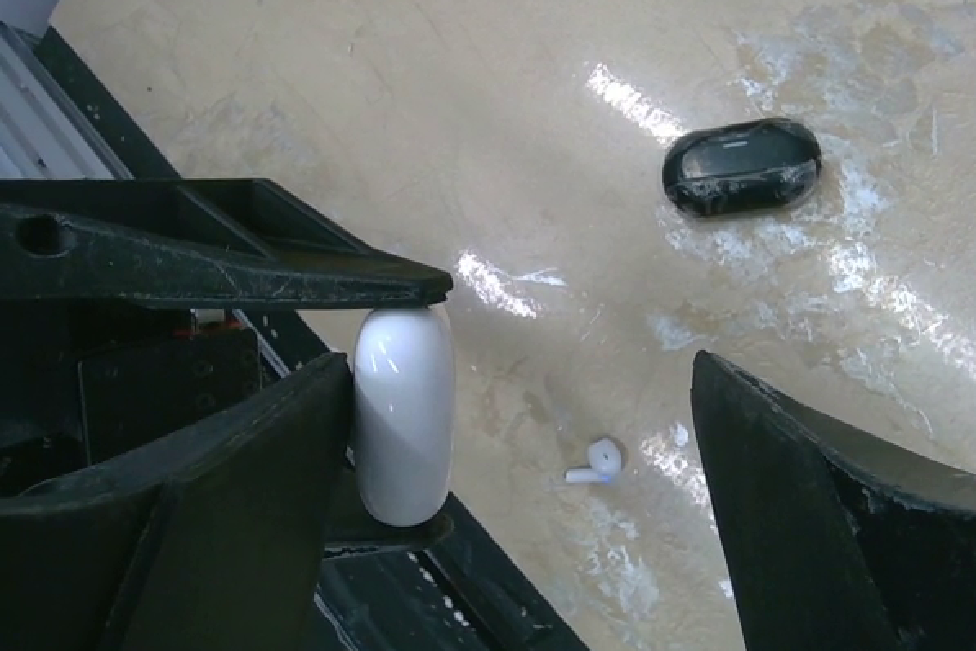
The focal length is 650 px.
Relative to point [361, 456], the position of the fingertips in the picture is higher.
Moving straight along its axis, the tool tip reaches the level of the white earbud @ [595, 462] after 4.9cm.
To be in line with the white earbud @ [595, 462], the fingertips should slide 3.2cm to the right.
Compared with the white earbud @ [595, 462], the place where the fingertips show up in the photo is higher.
